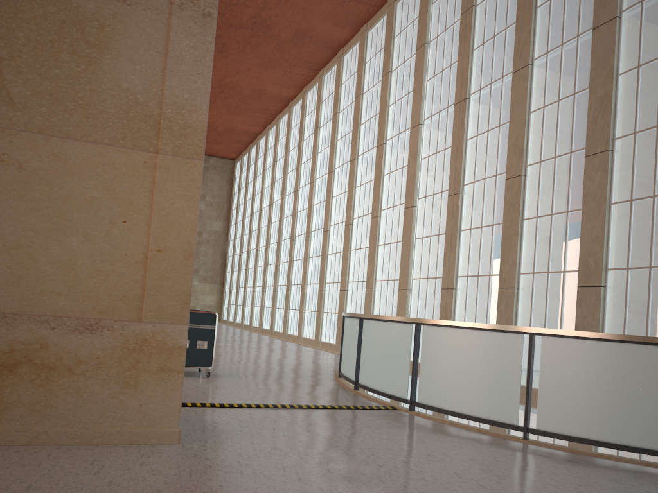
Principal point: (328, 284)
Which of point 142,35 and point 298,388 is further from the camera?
point 298,388

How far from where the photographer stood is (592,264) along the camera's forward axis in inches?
577

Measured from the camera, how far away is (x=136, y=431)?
266 inches

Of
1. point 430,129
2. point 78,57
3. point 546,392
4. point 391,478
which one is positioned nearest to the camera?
point 391,478

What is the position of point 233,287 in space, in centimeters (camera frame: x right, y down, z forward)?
(-956, 35, 5698)

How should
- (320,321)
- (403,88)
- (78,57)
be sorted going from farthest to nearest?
(320,321) > (403,88) > (78,57)

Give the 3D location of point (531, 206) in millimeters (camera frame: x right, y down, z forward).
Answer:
(6135, -2351, 17261)

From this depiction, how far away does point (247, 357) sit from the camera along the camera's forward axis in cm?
1929

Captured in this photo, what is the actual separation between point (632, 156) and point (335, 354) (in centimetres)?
1375

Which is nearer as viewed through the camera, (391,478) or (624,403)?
(391,478)

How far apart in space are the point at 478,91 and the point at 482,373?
46.1ft

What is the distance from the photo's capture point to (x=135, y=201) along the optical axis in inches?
270

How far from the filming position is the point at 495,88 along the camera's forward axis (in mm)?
19462

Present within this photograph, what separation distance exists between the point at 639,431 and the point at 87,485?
23.4 ft

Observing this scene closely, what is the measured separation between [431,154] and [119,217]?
18.2 m

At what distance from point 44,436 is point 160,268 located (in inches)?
90.2

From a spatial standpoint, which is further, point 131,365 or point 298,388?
point 298,388

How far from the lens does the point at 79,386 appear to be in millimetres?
6578

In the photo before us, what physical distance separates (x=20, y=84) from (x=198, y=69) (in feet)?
6.66

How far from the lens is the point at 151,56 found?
274 inches

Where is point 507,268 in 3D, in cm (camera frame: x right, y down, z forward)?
(558, -49, 1780)

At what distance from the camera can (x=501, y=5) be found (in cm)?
1960

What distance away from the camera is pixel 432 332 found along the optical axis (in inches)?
410
